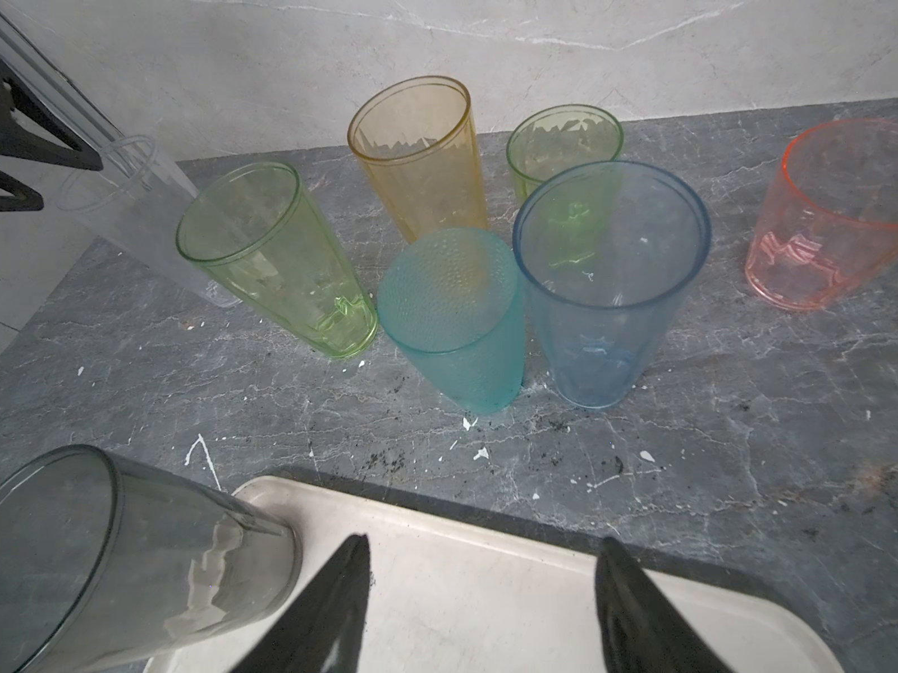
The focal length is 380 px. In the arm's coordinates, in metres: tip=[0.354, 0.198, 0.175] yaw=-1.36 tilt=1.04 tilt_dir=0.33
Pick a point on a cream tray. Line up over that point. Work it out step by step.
Cream tray: pixel (490, 611)
Spot straight below the gripper: (530, 574)
Error right in the image ≈ -0.025 m
Error up in the image ≈ -0.017 m
Image right, in the arm's axes = (cos(yaw), sin(yaw)) = (cos(-1.36), sin(-1.36)) = (0.209, -0.978)
Image up, in the arm's axes = (-sin(yaw), cos(yaw)) = (0.978, 0.209)
Move = error right × image right + error up × image up = -0.025 × (0.209, -0.978) + (-0.017) × (0.978, 0.209) = (-0.022, 0.021) m
Target = tip + move = (0.354, 0.198) + (-0.022, 0.021) = (0.332, 0.219) m
Distance to move = √((-0.022)² + 0.021²) = 0.030 m
Lined up to begin with (within 0.02 m)? 0.030 ≥ 0.02, so no
